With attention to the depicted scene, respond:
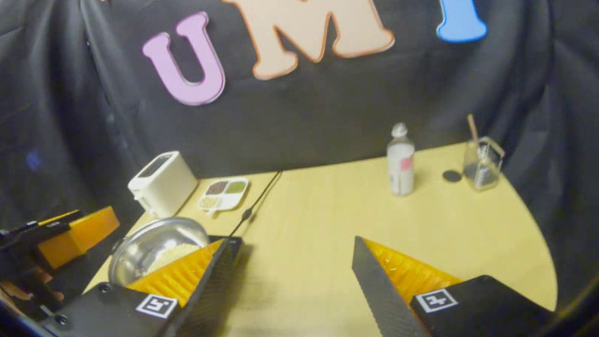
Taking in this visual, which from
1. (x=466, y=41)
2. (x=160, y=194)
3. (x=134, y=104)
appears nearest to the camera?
(x=466, y=41)

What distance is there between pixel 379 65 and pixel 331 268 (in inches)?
20.95

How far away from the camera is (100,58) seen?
1.515ft

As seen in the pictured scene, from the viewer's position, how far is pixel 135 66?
50.6 cm

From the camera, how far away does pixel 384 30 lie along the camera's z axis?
1.480 ft

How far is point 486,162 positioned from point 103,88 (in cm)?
116.5

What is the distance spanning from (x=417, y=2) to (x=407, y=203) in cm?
55.0

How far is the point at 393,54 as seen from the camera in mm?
489

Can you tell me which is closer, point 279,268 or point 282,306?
point 282,306

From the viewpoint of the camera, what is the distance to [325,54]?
511 mm

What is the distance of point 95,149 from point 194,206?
48.6cm

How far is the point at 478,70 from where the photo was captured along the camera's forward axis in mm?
465

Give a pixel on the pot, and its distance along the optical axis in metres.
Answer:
(146, 248), 0.464 metres

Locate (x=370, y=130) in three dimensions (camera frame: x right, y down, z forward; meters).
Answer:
(0.202, -0.117, 0.646)

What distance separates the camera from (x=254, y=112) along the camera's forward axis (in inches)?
25.01

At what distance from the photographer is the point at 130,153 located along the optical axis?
0.713m

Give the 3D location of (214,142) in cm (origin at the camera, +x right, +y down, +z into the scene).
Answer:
(-25.9, -8.9, 69.7)

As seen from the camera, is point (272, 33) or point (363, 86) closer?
point (272, 33)
